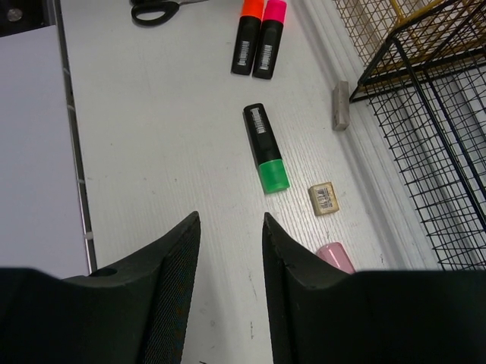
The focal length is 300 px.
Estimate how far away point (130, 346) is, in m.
0.063
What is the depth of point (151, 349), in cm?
7.3
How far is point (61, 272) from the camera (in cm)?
31.4
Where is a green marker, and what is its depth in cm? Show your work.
Location: (272, 174)
Opposite edges: (252, 104), (277, 191)
Span in pixels = √((277 - 252)² + (191 - 104)²) = 91 px
Real span ≈ 10.5 cm
Distance = focal length · real span / span in pixels = 300 · 10.5 / 91 = 34.6 cm
